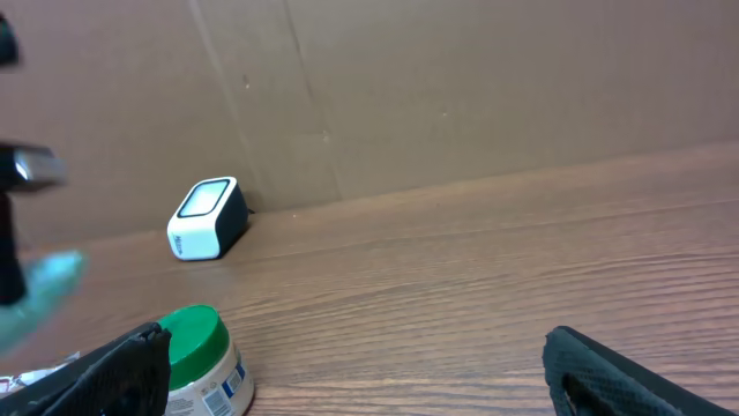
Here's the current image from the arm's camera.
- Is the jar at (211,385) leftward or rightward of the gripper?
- Confirmed: left.
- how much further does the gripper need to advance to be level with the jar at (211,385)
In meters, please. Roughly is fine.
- About 0.12 m, forward only.
